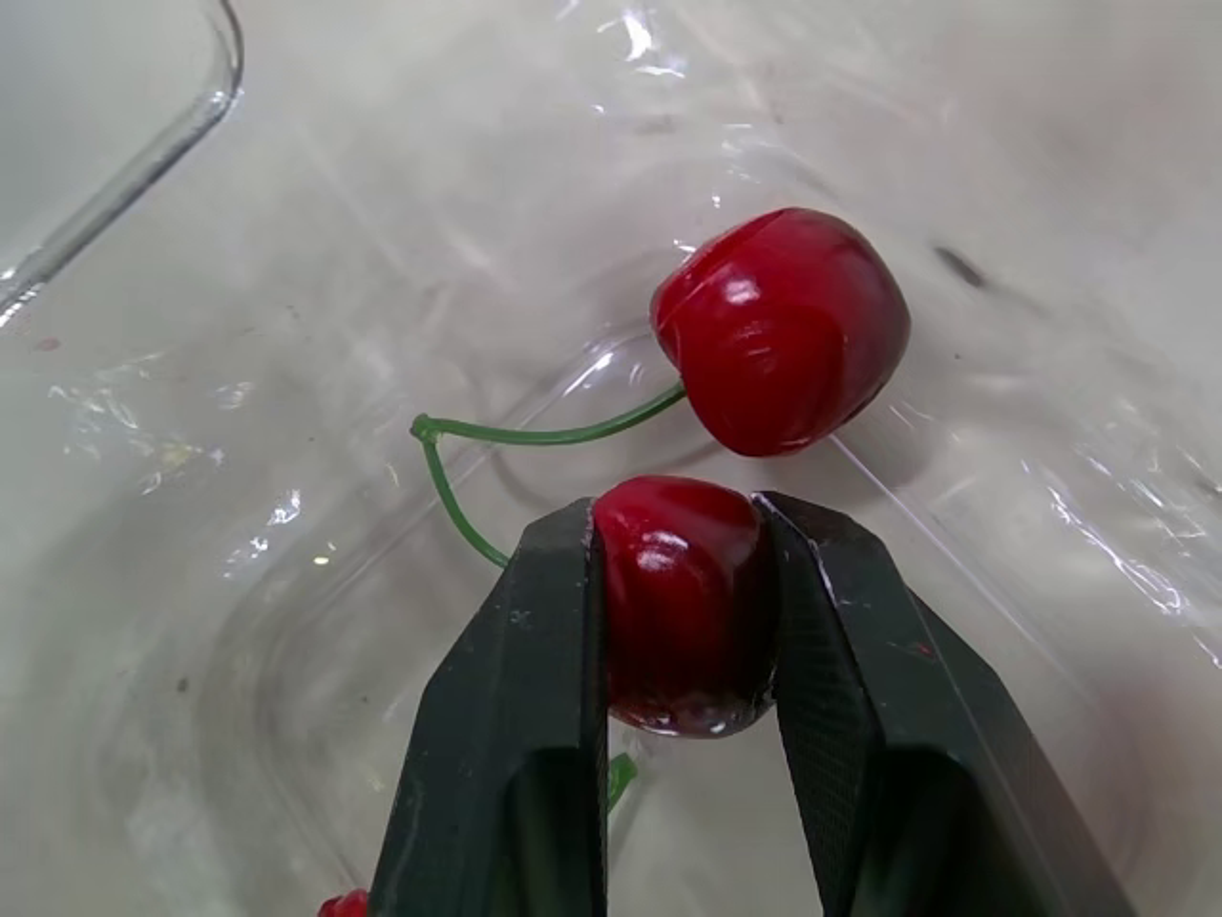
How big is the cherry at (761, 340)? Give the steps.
Actual span ≈ 3.0 cm
Opposite edges: (684, 383), (888, 272)
Apparent span = √((888 - 684)² + (383 - 272)²) = 232 px
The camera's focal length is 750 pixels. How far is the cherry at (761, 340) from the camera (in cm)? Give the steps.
Depth = focal length · actual span / apparent span = 750 · 3.0 / 232 = 9.7 cm
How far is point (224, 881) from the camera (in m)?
0.127
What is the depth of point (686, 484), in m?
0.096
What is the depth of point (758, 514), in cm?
9.3
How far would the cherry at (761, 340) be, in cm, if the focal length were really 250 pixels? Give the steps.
Depth = focal length · actual span / apparent span = 250 · 3.0 / 232 = 3.2 cm
